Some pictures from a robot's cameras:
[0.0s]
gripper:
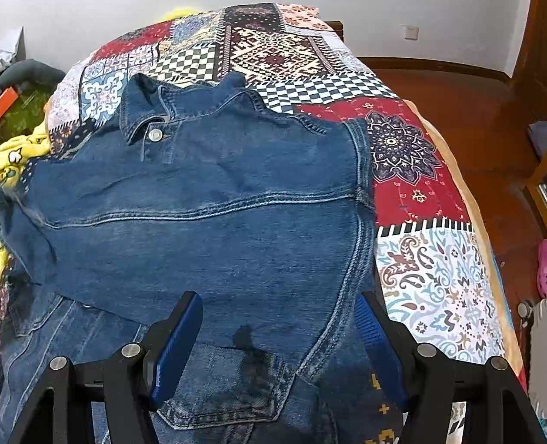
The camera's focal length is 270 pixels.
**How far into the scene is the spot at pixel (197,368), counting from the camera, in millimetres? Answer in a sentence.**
Along the camera's viewing axis, the spot at pixel (197,368) is 145 mm out.

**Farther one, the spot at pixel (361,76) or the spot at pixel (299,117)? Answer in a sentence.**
Ranking the spot at pixel (361,76) and the spot at pixel (299,117) by depth, the farther comes out as the spot at pixel (361,76).

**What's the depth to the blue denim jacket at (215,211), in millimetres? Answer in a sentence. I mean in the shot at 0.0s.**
The blue denim jacket at (215,211) sits 216 mm from the camera.

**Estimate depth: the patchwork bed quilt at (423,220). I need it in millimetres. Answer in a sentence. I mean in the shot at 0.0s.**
Measured from the camera, the patchwork bed quilt at (423,220) is 200 mm away.

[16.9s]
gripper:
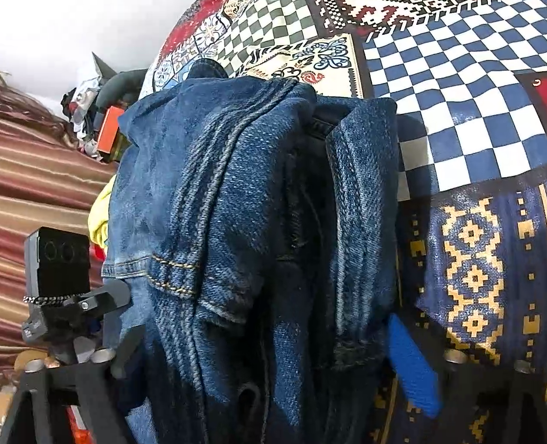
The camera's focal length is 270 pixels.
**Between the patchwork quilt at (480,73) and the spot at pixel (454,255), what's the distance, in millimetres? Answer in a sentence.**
As the crow flies, the patchwork quilt at (480,73) to the spot at pixel (454,255) is 98 mm.

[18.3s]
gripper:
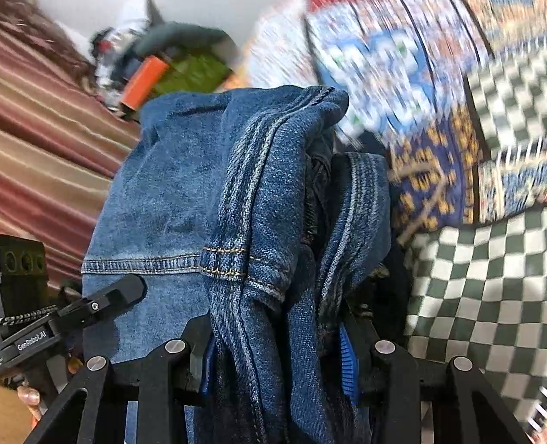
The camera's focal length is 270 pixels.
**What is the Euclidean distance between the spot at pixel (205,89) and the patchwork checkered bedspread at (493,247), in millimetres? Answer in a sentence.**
Taking depth into account, the spot at pixel (205,89) and the patchwork checkered bedspread at (493,247) are 1441 mm apart.

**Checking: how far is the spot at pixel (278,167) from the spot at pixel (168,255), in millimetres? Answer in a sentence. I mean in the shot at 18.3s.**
The straight-line distance between the spot at pixel (278,167) and the spot at pixel (168,255) is 96 mm.

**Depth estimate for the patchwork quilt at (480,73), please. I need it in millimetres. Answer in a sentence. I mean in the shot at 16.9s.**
The depth at the patchwork quilt at (480,73) is 92 mm.

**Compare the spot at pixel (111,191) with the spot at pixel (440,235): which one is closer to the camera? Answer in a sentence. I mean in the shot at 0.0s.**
Of the spot at pixel (111,191) and the spot at pixel (440,235), the shallower in depth is the spot at pixel (440,235).

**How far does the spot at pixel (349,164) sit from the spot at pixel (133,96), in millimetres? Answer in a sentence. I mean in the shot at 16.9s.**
The distance separating the spot at pixel (133,96) and the spot at pixel (349,164) is roughly 1692 mm.

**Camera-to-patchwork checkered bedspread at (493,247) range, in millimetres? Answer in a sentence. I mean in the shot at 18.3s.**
The patchwork checkered bedspread at (493,247) appears at a camera distance of 119 mm.

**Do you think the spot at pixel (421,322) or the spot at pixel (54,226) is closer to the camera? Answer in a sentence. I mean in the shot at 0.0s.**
Of the spot at pixel (421,322) and the spot at pixel (54,226), nearest the camera position is the spot at pixel (421,322).

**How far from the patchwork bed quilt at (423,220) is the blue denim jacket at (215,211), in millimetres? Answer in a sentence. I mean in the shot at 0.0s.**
A straight line from the blue denim jacket at (215,211) to the patchwork bed quilt at (423,220) would be 174 mm long.

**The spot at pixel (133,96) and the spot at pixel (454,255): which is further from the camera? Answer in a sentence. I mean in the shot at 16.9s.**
As for the spot at pixel (133,96) and the spot at pixel (454,255), the farther away is the spot at pixel (133,96).

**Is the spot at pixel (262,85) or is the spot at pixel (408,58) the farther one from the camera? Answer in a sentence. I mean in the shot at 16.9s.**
Of the spot at pixel (262,85) and the spot at pixel (408,58), the more distant from the viewpoint is the spot at pixel (408,58).

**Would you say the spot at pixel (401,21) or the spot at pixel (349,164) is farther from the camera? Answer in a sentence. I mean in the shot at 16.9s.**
Seen from the camera, of the spot at pixel (401,21) and the spot at pixel (349,164) the further one is the spot at pixel (401,21).

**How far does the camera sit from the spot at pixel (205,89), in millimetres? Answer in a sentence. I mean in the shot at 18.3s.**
The depth of the spot at pixel (205,89) is 1267 mm.

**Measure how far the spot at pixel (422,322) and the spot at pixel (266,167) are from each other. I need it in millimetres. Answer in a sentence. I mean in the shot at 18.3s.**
distance from the spot at pixel (422,322) to the spot at pixel (266,167) is roughly 130 mm

